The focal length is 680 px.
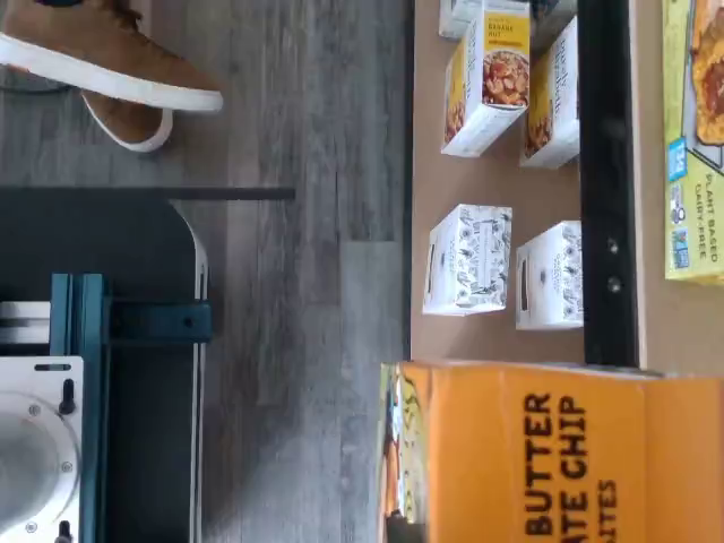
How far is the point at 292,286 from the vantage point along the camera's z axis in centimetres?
102.6

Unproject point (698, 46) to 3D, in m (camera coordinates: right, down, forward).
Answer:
(0.147, -0.106, 0.309)

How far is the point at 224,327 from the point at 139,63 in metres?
0.378

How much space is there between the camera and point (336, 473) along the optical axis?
1.001m

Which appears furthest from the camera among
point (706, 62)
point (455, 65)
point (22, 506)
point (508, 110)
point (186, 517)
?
point (455, 65)

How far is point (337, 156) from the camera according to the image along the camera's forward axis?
105.7 centimetres

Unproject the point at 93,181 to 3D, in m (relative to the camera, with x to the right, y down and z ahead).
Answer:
(-0.413, -0.152, 1.018)

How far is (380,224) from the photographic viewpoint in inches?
41.47

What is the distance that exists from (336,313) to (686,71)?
753 millimetres

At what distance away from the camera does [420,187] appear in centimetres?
98.7

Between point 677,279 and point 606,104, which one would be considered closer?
point 677,279

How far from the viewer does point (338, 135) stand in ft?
3.483

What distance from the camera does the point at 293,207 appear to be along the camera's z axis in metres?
1.041

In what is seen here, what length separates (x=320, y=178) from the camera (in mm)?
1050

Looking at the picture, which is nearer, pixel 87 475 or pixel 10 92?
pixel 87 475

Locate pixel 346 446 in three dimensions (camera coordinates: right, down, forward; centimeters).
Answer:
(-3.7, 24.0, 100.8)

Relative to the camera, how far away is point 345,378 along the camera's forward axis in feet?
3.345

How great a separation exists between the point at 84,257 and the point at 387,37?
2.067 ft

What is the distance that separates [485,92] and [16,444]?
60.8 centimetres

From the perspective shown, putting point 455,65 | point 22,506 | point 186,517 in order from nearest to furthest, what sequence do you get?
point 22,506 → point 186,517 → point 455,65

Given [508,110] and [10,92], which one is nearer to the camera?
[508,110]

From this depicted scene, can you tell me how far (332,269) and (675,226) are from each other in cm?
74.4

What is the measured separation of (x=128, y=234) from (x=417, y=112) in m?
0.487
